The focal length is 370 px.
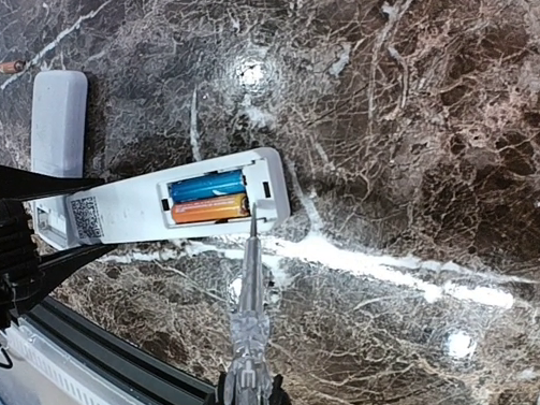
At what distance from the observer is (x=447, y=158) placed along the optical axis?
0.14 m

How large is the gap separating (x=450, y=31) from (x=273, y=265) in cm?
13.5

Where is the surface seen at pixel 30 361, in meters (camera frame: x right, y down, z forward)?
(-0.288, 0.191, 0.349)

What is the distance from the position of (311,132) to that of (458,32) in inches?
3.05

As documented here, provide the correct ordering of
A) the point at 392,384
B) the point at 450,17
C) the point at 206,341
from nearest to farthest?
the point at 450,17 → the point at 392,384 → the point at 206,341

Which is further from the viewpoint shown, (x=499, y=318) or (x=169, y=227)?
(x=169, y=227)

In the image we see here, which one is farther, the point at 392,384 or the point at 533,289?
the point at 392,384

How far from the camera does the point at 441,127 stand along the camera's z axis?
135mm

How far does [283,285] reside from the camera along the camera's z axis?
0.592ft

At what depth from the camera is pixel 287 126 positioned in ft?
0.54

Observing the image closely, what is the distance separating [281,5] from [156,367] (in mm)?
243

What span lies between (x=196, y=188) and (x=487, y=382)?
0.17 metres

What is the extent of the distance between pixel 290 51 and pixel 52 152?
17.2 cm

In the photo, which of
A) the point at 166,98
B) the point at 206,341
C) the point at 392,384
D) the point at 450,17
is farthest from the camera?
the point at 206,341

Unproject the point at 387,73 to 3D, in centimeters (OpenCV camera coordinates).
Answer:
(4.9, -5.3, 14.1)

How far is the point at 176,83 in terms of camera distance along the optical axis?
0.19 meters

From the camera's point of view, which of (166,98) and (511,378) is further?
(166,98)

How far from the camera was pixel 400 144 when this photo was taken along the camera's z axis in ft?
0.47

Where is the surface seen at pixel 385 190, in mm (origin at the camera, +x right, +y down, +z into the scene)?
(49, -5, 150)

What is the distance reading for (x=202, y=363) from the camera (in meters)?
0.22

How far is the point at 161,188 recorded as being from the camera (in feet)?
0.58

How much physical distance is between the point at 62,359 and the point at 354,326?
296mm

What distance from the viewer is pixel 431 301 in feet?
0.49
